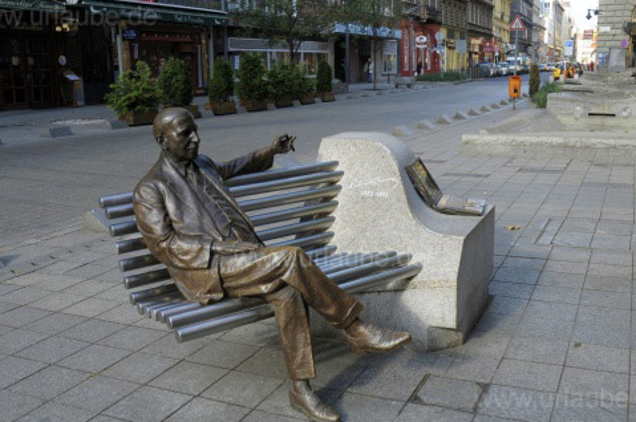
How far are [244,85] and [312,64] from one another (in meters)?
19.5

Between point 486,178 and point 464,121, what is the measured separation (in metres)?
10.0

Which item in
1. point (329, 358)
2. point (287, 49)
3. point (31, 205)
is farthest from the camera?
point (287, 49)

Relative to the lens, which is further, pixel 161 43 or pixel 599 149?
pixel 161 43

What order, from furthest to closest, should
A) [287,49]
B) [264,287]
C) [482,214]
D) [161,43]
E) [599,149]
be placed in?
[287,49], [161,43], [599,149], [482,214], [264,287]

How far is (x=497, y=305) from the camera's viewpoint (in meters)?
4.96

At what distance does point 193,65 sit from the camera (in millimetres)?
32691

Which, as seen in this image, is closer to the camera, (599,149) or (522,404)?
(522,404)

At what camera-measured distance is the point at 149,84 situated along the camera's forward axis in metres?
20.2

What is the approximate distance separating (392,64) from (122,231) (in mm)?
54499

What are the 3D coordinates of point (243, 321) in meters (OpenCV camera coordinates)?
(-0.36, 0.54, 3.46)

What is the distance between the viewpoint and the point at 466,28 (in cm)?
7776

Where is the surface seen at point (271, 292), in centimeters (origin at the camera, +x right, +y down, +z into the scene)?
(-22, 39, 337)

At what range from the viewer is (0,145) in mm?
15712

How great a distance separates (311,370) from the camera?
3.38 meters

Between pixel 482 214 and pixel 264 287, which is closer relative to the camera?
pixel 264 287

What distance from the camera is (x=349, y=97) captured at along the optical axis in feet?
111

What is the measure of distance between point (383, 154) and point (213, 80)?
2018 centimetres

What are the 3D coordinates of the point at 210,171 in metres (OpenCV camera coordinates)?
(-0.58, -0.21, 3.84)

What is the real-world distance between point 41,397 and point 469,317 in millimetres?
2494

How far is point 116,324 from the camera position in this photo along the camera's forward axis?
4.78 meters

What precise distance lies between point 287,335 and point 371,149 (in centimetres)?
160

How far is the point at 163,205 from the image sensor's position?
11.7 ft
